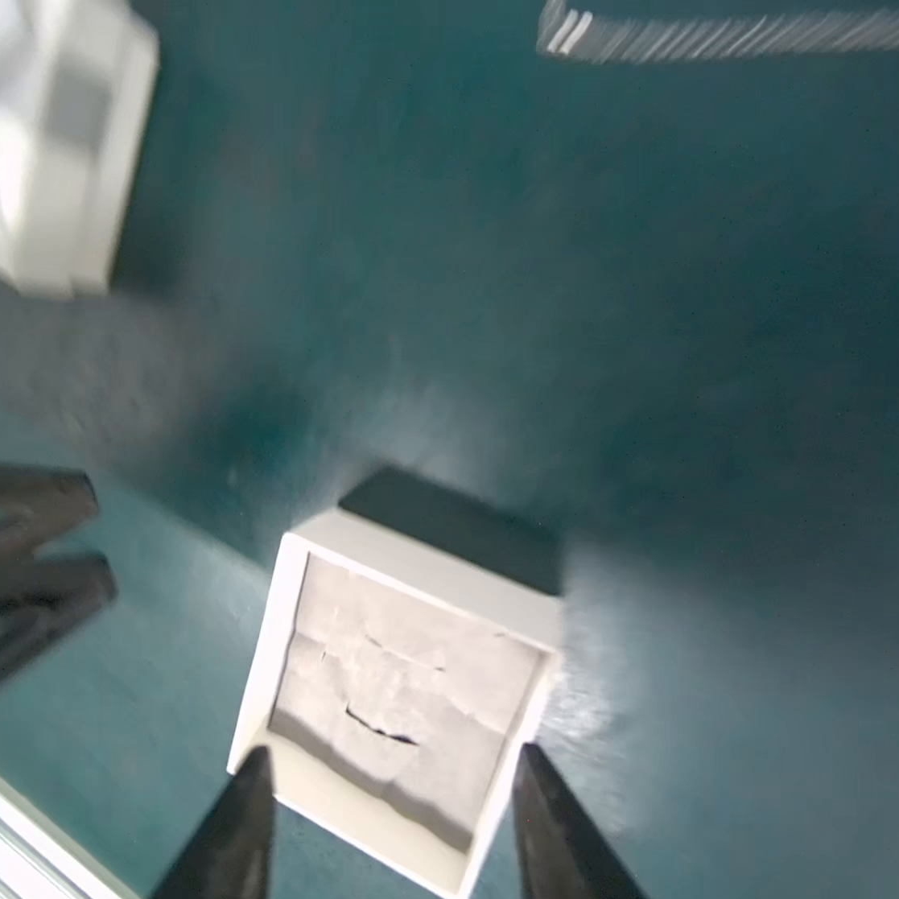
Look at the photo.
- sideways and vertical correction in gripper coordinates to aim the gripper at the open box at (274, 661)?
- Left 33 mm; down 30 mm.
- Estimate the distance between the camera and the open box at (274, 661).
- Approx. 159 mm.
